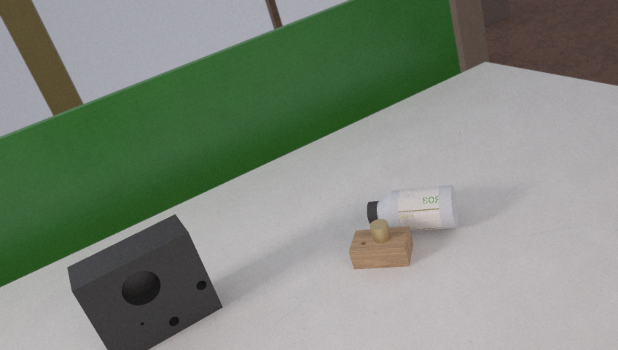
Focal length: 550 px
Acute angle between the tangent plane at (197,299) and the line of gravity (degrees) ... 0
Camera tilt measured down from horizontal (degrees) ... 26
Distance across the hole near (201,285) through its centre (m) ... 0.013
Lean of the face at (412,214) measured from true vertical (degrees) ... 22
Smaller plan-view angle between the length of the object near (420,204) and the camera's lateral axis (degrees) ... 17
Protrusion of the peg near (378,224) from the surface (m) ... 0.021
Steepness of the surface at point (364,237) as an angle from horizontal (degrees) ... 0
